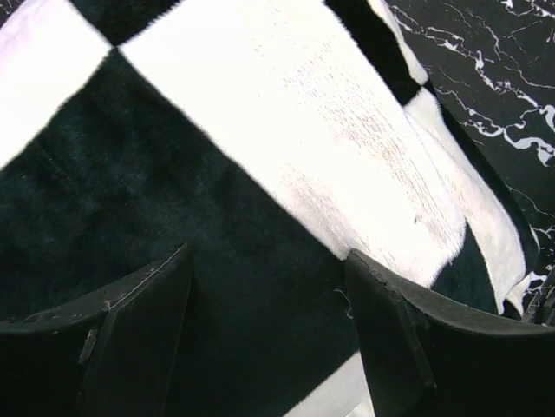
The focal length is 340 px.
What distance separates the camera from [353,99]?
138mm

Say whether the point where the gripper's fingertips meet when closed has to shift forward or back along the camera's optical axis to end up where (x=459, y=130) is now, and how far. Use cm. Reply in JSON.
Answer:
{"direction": "forward", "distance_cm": 5.5}

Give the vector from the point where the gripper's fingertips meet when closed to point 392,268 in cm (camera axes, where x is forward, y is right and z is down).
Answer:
(0.2, 5.6, 0.7)

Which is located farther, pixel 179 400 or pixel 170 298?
pixel 179 400

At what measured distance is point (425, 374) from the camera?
0.071 meters

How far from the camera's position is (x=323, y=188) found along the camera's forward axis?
14.1 cm

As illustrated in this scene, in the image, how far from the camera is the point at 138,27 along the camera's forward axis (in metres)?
0.133

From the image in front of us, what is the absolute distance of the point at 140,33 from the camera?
133mm

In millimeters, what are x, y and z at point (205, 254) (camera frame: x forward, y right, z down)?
(138, -26, 18)

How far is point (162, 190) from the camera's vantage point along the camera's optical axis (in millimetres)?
136

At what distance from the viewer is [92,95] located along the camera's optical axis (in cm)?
13.2

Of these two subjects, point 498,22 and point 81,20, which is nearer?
point 81,20

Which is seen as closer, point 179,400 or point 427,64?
point 179,400

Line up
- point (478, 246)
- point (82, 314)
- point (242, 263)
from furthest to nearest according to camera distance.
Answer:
point (478, 246) → point (242, 263) → point (82, 314)

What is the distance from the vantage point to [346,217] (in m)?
0.144

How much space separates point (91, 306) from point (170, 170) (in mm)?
67

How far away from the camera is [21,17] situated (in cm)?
14.1

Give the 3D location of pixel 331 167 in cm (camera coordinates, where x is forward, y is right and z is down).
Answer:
(14.1, 2.5, -1.8)

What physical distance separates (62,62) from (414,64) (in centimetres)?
17.2

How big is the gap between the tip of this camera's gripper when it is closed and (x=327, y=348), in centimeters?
5.1

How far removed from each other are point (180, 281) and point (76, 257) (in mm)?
43

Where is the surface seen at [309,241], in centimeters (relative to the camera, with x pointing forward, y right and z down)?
(14.4, 1.6, 1.3)

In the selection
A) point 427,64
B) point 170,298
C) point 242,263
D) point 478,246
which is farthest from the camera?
point 427,64

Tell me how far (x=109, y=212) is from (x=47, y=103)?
0.160 ft

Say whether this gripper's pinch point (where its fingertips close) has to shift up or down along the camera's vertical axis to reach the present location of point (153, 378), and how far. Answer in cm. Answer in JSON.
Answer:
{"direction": "down", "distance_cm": 3.2}

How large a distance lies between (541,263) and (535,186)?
0.088 meters

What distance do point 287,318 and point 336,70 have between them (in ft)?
0.344
